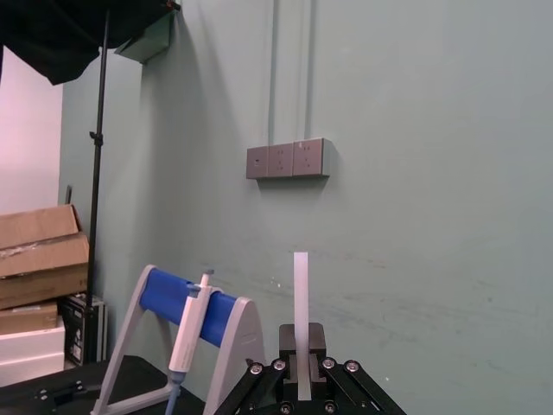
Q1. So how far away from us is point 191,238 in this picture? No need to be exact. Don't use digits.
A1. one hundred nineteen centimetres

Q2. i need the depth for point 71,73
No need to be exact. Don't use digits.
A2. one hundred twelve centimetres

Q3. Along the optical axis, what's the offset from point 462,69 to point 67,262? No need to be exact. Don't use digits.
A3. one hundred centimetres

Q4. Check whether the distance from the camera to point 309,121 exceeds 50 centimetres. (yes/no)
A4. yes

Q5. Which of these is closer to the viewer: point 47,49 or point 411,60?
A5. point 411,60

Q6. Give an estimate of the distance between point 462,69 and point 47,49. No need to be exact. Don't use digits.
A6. one hundred sixteen centimetres

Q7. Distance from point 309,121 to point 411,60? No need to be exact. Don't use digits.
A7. twenty-seven centimetres

